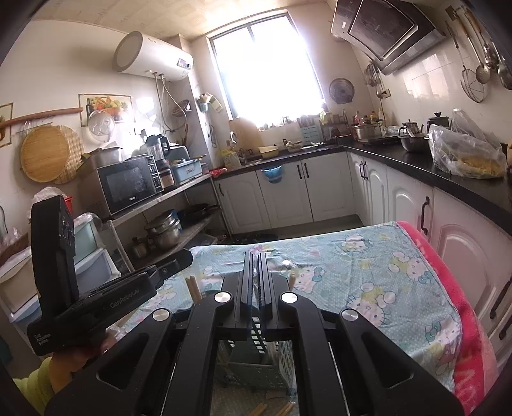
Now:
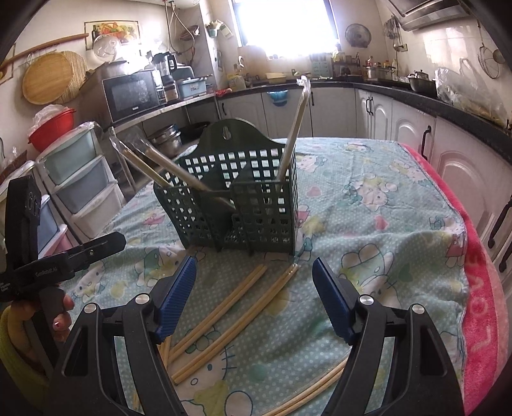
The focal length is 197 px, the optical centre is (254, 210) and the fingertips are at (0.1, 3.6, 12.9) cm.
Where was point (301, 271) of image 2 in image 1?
[296, 407]
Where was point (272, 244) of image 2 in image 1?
[270, 387]
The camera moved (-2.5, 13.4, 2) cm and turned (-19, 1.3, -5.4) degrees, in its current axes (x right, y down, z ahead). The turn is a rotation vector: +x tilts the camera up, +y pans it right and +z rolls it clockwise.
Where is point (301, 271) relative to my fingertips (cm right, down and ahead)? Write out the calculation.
Match in image 1: (296, 407)
Lens distortion: too large to triangulate
Estimated depth: about 22.1 cm
Right of the camera: about 5.6 cm
Down from the camera: about 7.2 cm
Offset = (right, down, depth) - fingertips = (5.6, 7.2, 22.1) - (0.1, 3.6, 12.9) = (5.5, 3.6, 9.2) cm
Between the fingers? no
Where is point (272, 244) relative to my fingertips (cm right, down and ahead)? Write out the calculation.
Match in image 1: (270, 387)
Lens distortion: too large to triangulate
Estimated depth: about 24.6 cm
Right of the camera = (x - centre x) * depth / focal length = (272 - 254) * 24.6 / 197 = 2.2 cm
Down from the camera = (y - centre y) * depth / focal length = (244 - 210) * 24.6 / 197 = 4.2 cm
Offset = (right, down, depth) - fingertips = (2.2, 4.2, 24.6) - (0.1, 3.6, 12.9) = (2.1, 0.6, 11.7) cm
Between the fingers? no
